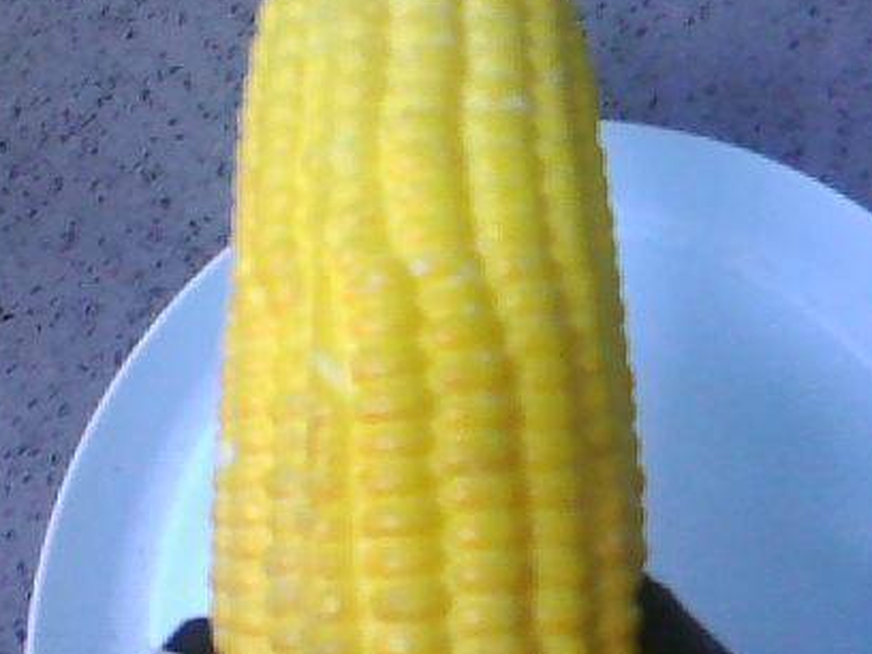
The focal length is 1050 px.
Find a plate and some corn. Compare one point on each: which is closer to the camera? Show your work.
Plate: pixel (851, 496), depth: about 18.3 cm
Corn: pixel (424, 409), depth: about 9.2 cm
Depths: 9.2 < 18.3
Closer: corn
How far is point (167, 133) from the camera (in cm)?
25.5
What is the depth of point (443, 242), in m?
0.096
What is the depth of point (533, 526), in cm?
9.2
